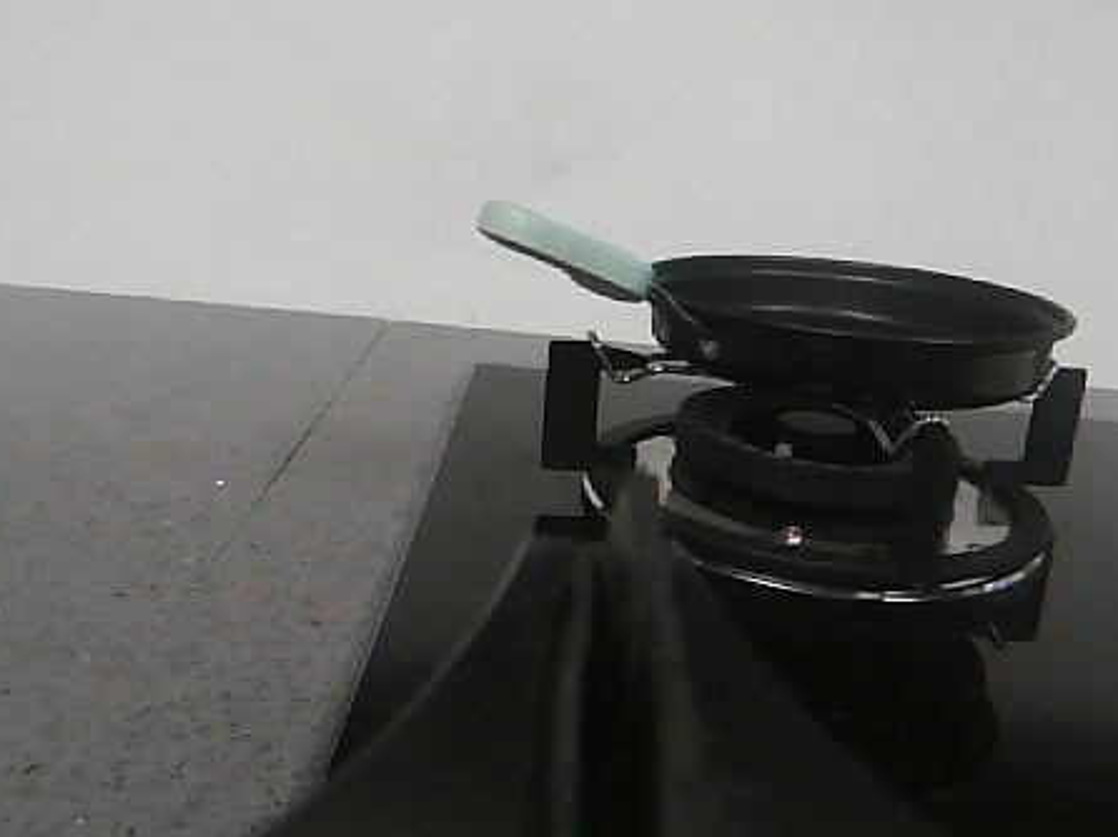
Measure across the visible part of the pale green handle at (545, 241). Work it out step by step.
Actual size ≈ 6.8 cm
Endpoints: (480, 210), (650, 291)
Size in pixels = √((650 - 480)² + (291 - 210)²) = 188 px
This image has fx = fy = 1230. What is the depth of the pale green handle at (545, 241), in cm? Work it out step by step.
Distance from the camera = focal length × actual size / size in pixels = 1230 × 6.8 / 188 = 44.5 cm
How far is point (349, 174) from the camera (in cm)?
72.0
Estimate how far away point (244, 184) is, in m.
0.720
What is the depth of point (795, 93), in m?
0.713
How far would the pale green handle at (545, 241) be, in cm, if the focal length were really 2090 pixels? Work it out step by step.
Distance from the camera = focal length × actual size / size in pixels = 2090 × 6.8 / 188 = 75.6 cm
